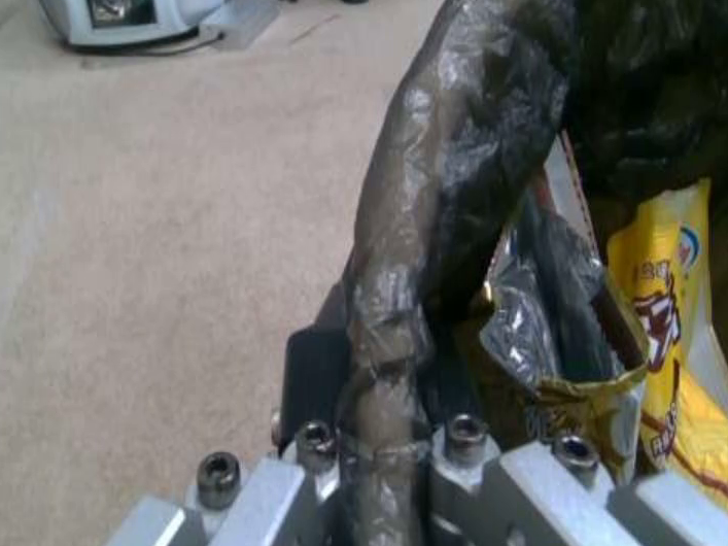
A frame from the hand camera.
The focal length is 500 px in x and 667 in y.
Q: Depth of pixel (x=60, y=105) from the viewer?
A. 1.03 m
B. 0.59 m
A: A
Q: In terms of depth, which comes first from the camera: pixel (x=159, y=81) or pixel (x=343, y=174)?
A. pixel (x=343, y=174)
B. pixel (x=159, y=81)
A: A
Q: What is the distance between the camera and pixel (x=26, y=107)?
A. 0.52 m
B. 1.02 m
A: B
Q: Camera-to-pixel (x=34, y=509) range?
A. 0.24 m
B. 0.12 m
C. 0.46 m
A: C
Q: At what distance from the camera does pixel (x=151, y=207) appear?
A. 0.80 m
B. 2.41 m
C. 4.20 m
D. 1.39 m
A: A
